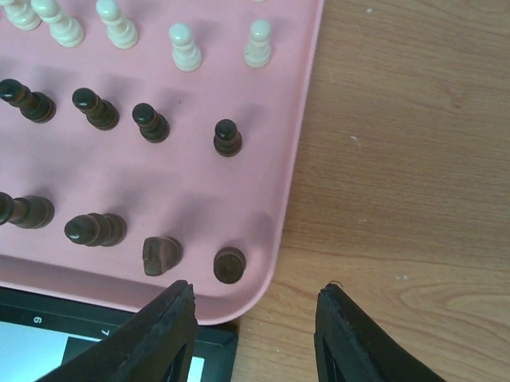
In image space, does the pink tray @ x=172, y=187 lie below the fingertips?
no

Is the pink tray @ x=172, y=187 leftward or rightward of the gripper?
left

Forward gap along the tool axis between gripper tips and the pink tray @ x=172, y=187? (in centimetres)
8.2 centimetres

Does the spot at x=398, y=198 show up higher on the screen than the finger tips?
yes

